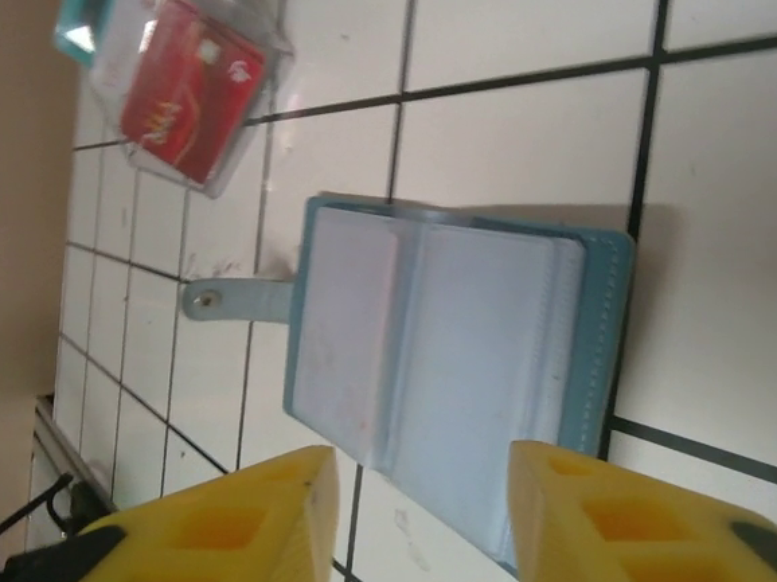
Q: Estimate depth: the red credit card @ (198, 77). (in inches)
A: The distance from the camera to the red credit card @ (198, 77) is 10.7 inches.
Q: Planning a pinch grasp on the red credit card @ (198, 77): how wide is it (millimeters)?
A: Measured across, the red credit card @ (198, 77) comes to 61 millimeters.
